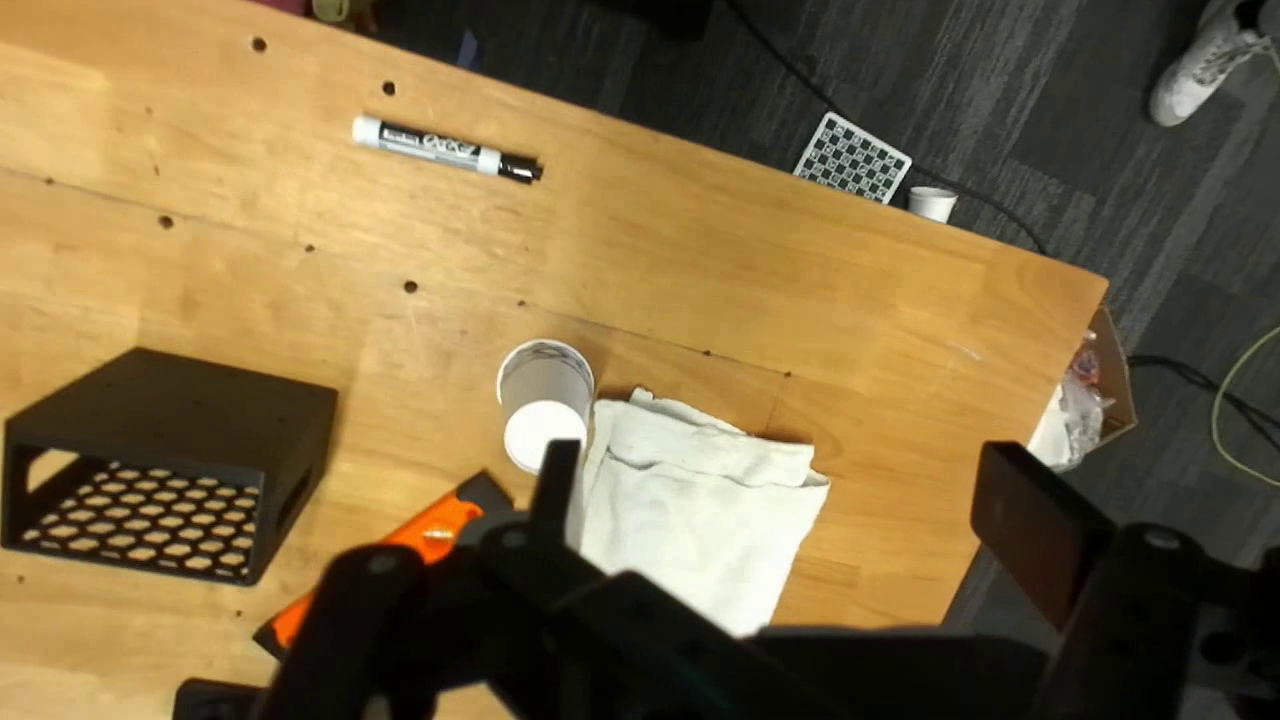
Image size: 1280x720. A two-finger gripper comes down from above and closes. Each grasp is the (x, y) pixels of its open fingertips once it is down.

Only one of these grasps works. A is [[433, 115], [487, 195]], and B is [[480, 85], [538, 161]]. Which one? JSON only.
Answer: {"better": "A", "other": "finger_hits_object"}

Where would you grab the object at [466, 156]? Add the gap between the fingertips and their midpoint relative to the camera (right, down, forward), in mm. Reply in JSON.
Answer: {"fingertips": [[446, 183], [458, 122]], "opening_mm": 40, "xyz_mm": [-126, -140, 489]}

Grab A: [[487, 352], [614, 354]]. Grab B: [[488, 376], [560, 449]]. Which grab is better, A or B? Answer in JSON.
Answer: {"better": "B", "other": "misses"}

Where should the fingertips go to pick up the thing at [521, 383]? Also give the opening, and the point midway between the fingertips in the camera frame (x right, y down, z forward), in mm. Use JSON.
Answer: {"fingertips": [[494, 417], [595, 397]], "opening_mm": 68, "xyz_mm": [-64, 29, 488]}

